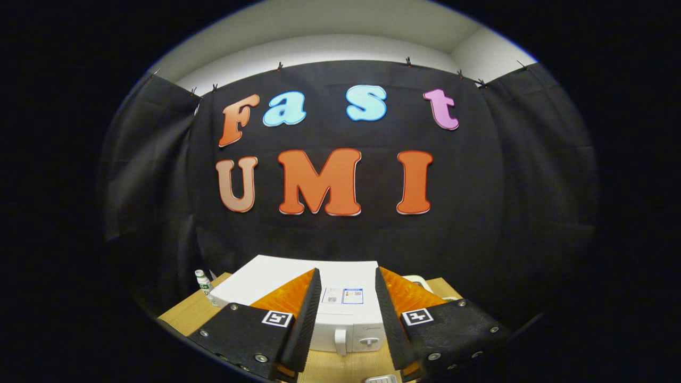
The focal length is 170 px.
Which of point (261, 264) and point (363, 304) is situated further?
point (261, 264)

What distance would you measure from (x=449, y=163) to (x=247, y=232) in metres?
0.997

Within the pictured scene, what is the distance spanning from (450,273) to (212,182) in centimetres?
134.3

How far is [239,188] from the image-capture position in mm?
720

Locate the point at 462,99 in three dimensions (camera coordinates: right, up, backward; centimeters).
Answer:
(61.8, 60.2, -61.2)

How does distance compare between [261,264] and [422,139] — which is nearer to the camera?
[261,264]

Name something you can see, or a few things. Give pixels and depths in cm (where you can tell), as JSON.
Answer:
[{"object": "desk", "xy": [183, 314]}, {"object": "cloth wall", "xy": [479, 223], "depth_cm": 63.9}, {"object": "microwave", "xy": [298, 274]}, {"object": "small bottle", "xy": [202, 283]}]

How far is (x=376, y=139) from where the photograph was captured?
648 mm

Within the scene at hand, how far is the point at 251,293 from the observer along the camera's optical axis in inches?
10.72

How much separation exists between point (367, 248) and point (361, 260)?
7.2 cm

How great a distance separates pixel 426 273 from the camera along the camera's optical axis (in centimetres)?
67.8

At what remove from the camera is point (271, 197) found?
70.6 centimetres

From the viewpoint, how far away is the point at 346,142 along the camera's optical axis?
2.157ft

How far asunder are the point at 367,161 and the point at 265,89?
0.705m

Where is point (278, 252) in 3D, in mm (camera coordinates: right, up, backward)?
(-312, -287, -733)

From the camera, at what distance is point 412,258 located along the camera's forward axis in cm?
67.9

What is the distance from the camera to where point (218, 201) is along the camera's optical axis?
74.5cm

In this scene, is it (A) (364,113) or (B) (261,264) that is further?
(A) (364,113)
